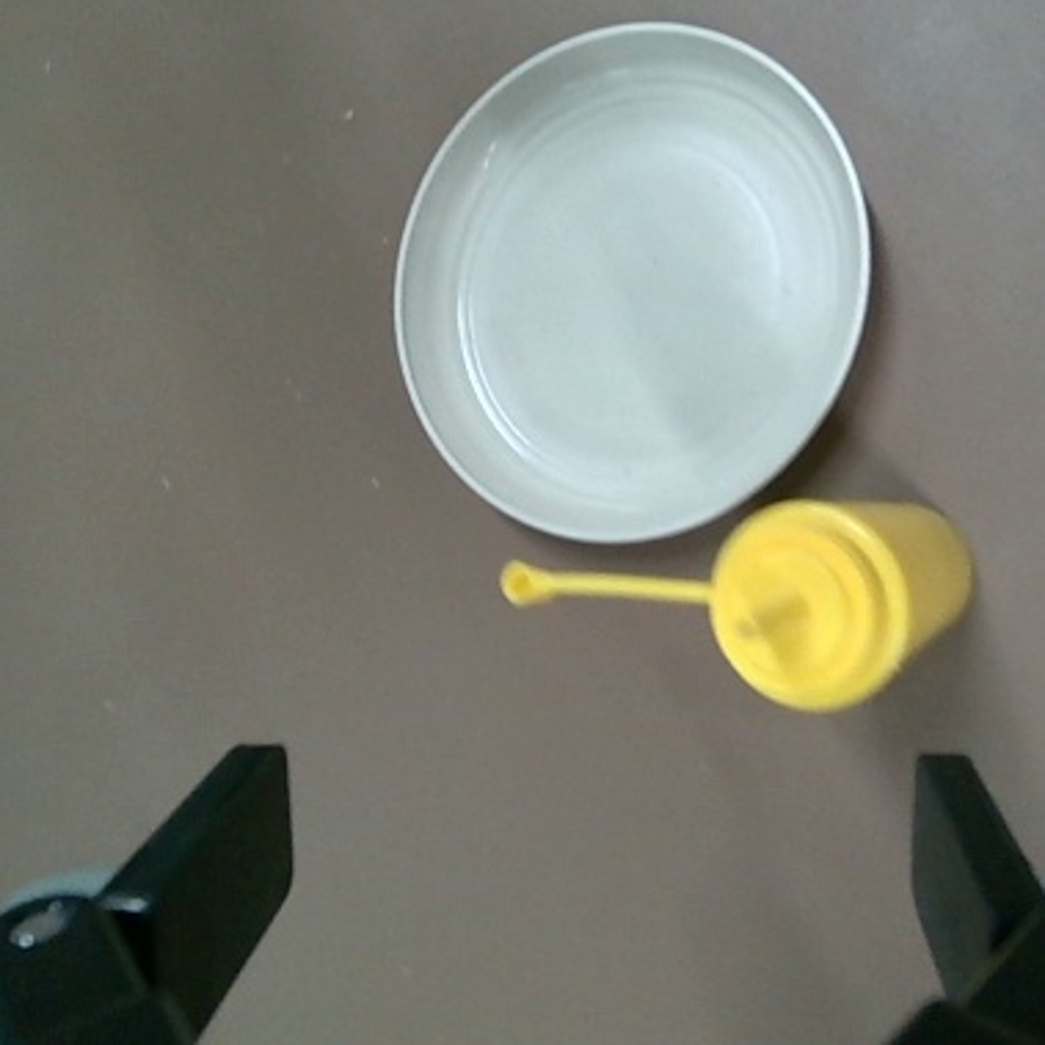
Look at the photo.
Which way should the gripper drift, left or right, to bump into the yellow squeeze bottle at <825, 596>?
right
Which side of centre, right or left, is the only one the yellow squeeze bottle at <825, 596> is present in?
right
